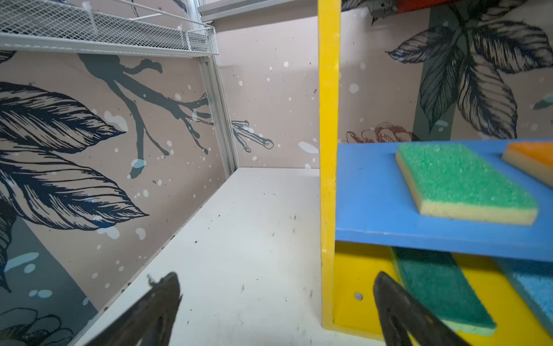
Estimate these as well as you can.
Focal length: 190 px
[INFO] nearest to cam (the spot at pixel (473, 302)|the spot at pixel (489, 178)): spot at pixel (489, 178)
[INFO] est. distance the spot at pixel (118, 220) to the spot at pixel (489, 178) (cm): 52
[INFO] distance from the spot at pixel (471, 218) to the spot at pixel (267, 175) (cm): 47
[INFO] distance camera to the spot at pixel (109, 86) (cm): 34
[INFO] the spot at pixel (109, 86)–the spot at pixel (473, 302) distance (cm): 59
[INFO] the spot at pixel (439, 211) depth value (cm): 16
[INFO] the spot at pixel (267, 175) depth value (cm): 58
